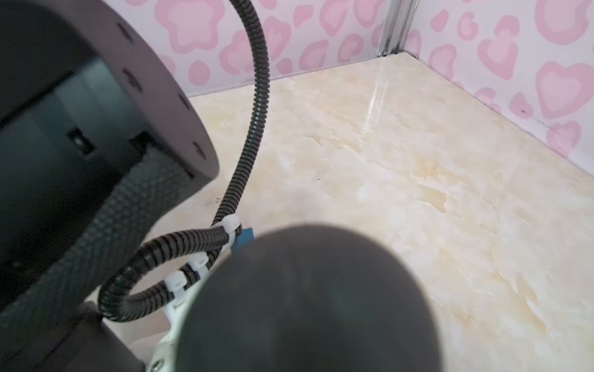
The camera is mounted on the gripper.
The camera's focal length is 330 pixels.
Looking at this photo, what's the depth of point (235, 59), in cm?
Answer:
51.4
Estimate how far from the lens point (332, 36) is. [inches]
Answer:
22.9
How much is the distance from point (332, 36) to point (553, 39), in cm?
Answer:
32.6
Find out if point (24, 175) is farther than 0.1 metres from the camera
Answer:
no
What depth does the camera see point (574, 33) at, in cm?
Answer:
40.7
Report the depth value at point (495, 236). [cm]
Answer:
31.5
